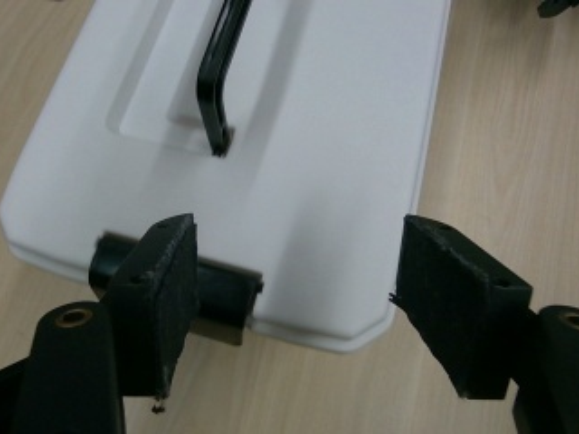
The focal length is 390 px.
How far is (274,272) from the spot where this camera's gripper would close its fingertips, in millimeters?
47

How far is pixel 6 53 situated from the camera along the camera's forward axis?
14.06 inches

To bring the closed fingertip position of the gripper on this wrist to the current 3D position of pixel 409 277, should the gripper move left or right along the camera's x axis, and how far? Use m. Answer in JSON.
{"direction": "right", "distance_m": 0.027}

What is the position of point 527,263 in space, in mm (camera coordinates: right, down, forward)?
(181, 35, 311)

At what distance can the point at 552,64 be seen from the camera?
1.197ft

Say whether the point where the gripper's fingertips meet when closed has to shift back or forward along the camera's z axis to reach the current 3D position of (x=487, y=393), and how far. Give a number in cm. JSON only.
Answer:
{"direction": "back", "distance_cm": 3.5}

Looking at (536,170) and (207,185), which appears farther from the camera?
(536,170)

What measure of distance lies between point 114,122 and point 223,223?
73 mm

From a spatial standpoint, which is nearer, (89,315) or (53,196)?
(89,315)

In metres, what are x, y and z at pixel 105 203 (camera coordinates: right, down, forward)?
(-0.079, -0.006, 0.163)

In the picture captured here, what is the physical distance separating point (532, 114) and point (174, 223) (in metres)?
0.361

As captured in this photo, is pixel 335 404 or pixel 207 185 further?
pixel 335 404

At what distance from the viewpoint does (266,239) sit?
0.161 metres

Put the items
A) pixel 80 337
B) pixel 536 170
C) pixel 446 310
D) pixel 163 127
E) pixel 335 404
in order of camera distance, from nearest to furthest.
pixel 80 337
pixel 446 310
pixel 163 127
pixel 335 404
pixel 536 170

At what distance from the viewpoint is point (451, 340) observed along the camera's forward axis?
8.3 centimetres

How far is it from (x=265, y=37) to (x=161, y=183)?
8.8 cm

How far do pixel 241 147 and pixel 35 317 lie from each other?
23.3 centimetres

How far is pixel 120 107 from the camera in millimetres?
180

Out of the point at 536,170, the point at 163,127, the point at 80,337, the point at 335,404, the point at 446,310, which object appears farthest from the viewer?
the point at 536,170

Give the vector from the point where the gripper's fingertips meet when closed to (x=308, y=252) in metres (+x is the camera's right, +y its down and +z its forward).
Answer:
(0.005, 0.007, 0.046)

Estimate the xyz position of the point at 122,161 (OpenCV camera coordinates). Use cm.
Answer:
(-7.4, -2.4, 16.9)

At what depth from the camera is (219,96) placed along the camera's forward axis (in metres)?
0.143

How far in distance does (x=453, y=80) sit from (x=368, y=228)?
0.849 feet

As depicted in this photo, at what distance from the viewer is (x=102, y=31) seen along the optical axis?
189 mm

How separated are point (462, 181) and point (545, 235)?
0.243 ft

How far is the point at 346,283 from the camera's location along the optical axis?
6.20 inches

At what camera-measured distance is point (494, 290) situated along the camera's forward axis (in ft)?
0.235
